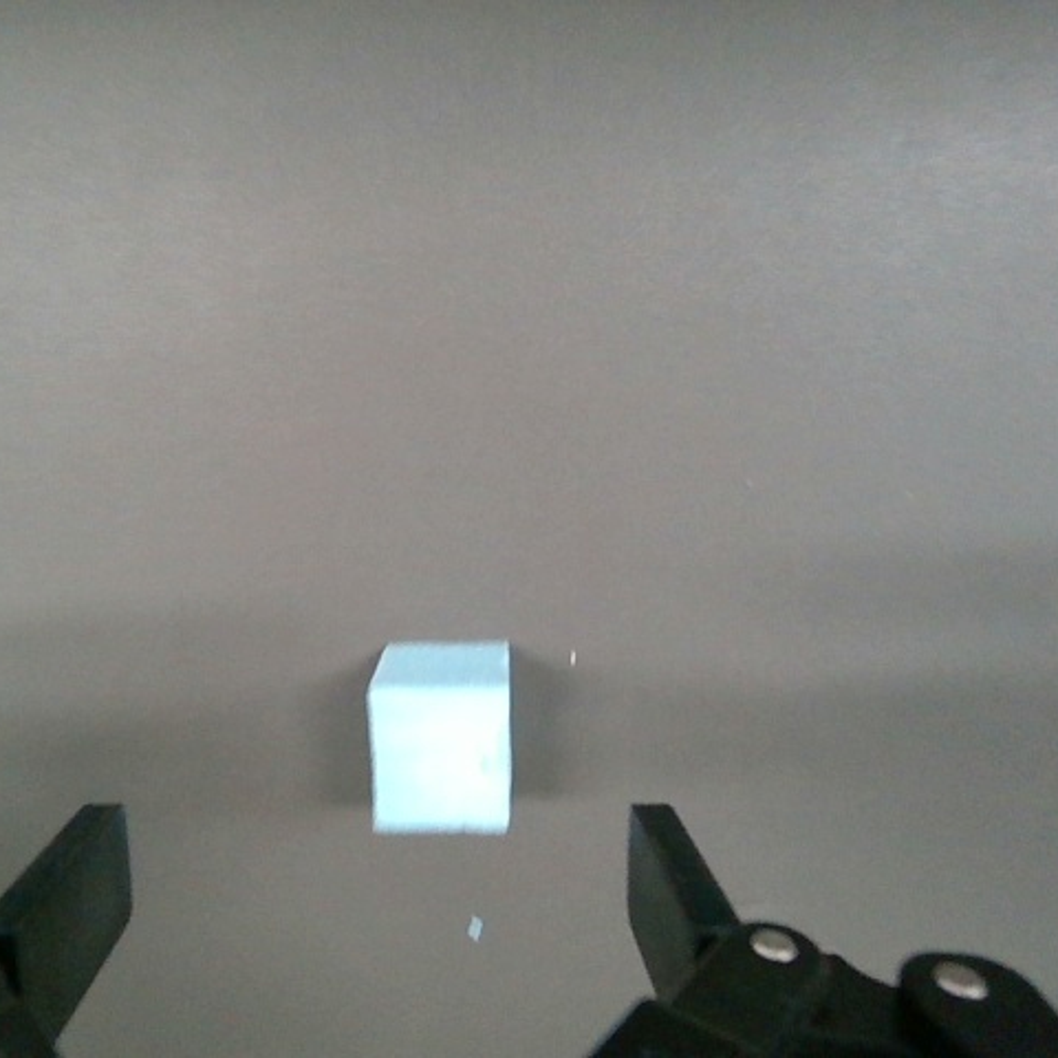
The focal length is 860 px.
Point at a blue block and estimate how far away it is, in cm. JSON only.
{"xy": [444, 735], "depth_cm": 33.8}
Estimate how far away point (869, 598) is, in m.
0.379
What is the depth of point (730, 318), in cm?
36.3
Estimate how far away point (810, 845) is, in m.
0.399
